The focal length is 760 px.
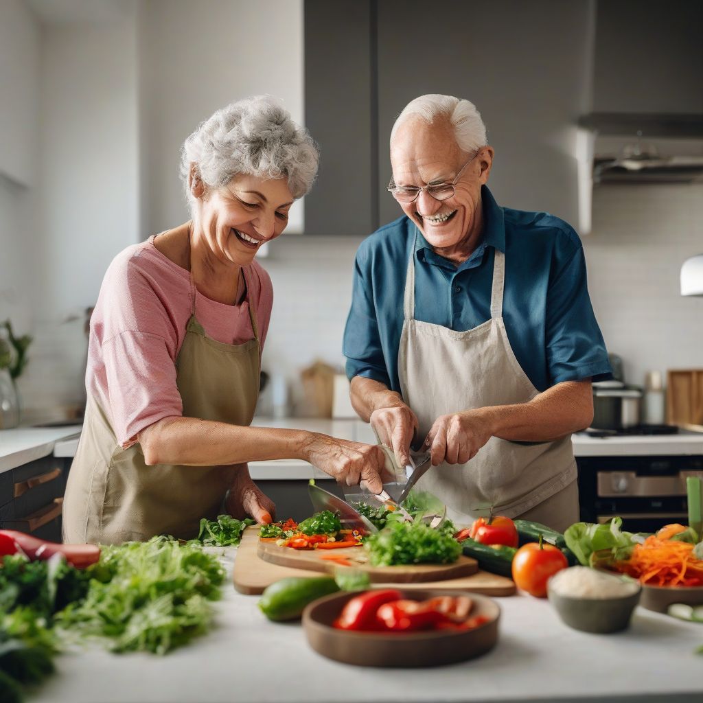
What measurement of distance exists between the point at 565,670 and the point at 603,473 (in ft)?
7.31

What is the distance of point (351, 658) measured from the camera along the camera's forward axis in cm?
99

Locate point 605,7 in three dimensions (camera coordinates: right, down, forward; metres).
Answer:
(1.14, -1.54, 3.43)

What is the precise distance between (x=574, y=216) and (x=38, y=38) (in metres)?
2.61

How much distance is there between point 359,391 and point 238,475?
1.30 feet

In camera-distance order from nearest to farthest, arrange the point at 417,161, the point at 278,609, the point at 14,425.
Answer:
1. the point at 278,609
2. the point at 417,161
3. the point at 14,425

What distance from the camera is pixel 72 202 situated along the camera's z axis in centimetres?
357

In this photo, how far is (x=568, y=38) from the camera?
3.50 meters

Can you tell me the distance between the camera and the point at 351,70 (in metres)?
3.48

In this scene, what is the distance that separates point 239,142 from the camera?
1.73 metres

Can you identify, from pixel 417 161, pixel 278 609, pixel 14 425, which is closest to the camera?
pixel 278 609

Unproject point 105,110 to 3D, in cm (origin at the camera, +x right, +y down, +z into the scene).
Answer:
(-114, -111, 354)

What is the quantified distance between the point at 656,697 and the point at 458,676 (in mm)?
236

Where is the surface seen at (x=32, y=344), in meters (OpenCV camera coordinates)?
(-1.56, -0.04, 3.74)

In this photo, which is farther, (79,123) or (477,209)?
(79,123)

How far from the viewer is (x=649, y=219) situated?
3.97m

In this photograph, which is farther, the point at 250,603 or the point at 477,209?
the point at 477,209

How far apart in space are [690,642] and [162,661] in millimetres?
728

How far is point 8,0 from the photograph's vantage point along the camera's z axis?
3229mm

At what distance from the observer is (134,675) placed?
0.96m

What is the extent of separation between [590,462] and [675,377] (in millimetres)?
1106

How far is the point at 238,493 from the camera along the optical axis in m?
1.95

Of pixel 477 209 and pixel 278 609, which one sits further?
pixel 477 209
